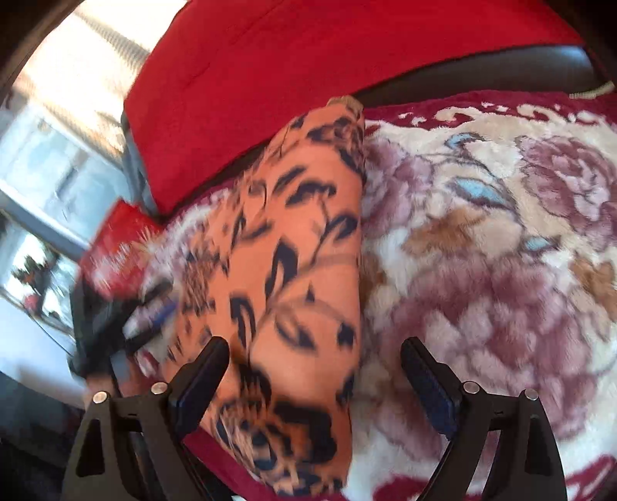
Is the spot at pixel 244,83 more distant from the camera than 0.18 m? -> Yep.
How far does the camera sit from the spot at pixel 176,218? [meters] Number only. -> 0.545
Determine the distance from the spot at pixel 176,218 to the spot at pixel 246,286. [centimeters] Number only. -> 53.5
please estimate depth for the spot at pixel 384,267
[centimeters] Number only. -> 17.5
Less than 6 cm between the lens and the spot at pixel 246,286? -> Nope.
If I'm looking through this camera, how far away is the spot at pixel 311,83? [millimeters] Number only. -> 306
